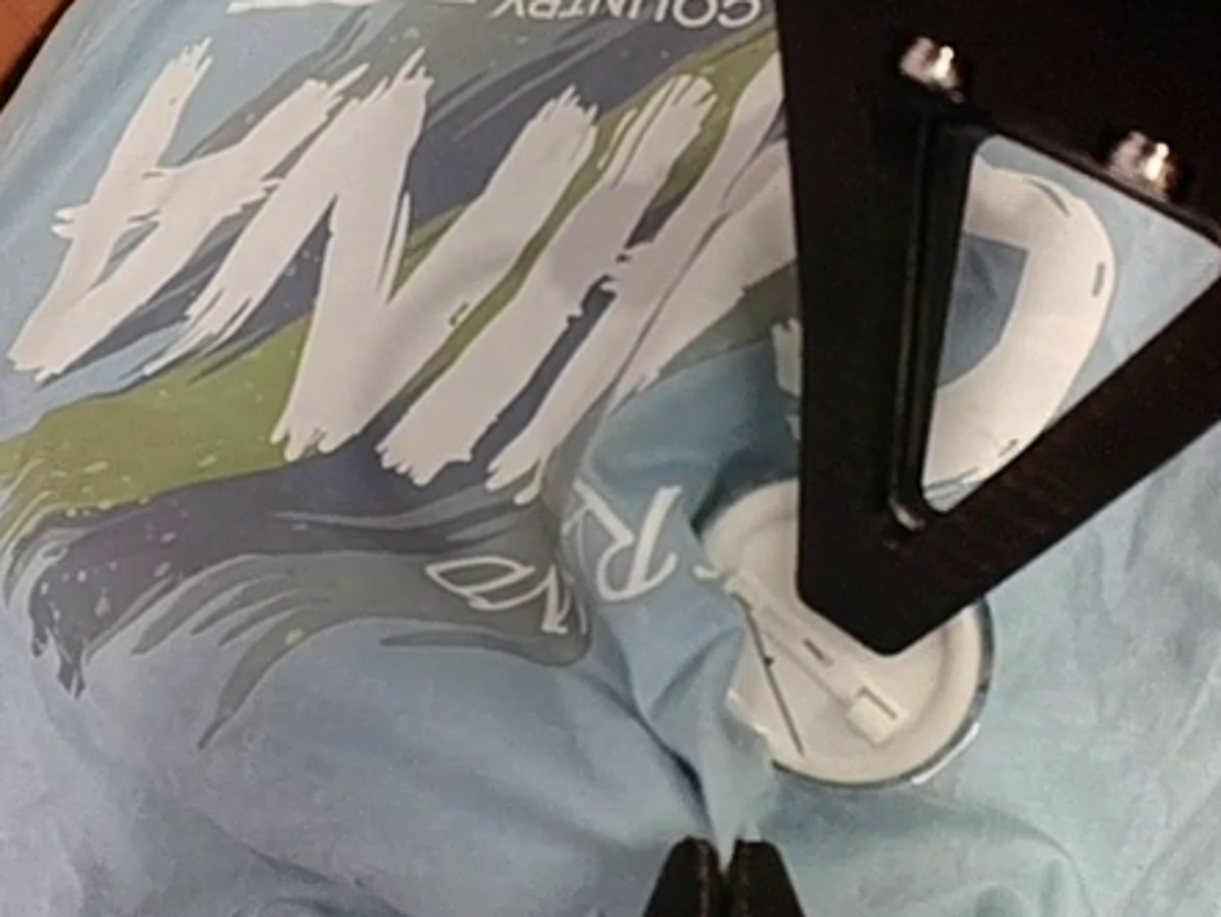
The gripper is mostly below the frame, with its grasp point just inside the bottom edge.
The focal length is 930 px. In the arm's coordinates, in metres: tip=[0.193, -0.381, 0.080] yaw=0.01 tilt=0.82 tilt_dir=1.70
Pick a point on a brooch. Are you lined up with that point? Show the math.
Brooch: pixel (885, 722)
Where the gripper would land, going straight down: (770, 837)
Error right in the picture ≈ 0.018 m
Error up in the picture ≈ 0.019 m
Picture right, in the arm's axes = (cos(yaw), sin(yaw)) = (cos(0.01), sin(0.01)) = (1.000, 0.010)
Picture up, in the arm's axes = (-sin(yaw), cos(yaw)) = (-0.010, 1.000)
Move = error right × picture right + error up × picture up = 0.018 × (1.000, 0.010) + 0.019 × (-0.010, 1.000) = (0.018, 0.019) m
Target = tip + move = (0.193, -0.381) + (0.018, 0.019) = (0.211, -0.362) m
Length of the move = √(0.018² + 0.019²) = 0.026 m
Lined up (within 0.02 m)? 0.026 ≥ 0.02, so no
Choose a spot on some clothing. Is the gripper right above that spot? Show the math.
Clothing: pixel (280, 760)
Where the gripper would land, going straight down: (770, 837)
Error right in the picture ≈ -0.082 m
Error up in the picture ≈ 0.009 m
Picture right, in the arm's axes = (cos(yaw), sin(yaw)) = (cos(0.01), sin(0.01)) = (1.000, 0.010)
Picture up, in the arm's axes = (-sin(yaw), cos(yaw)) = (-0.010, 1.000)
Move = error right × picture right + error up × picture up = -0.082 × (1.000, 0.010) + 0.009 × (-0.010, 1.000) = (-0.082, 0.008) m
Target = tip + move = (0.193, -0.381) + (-0.082, 0.008) = (0.111, -0.373) m
Length of the move = √((-0.082)² + 0.008²) = 0.082 m
Lined up (within 0.02 m)? 0.082 ≥ 0.02, so no
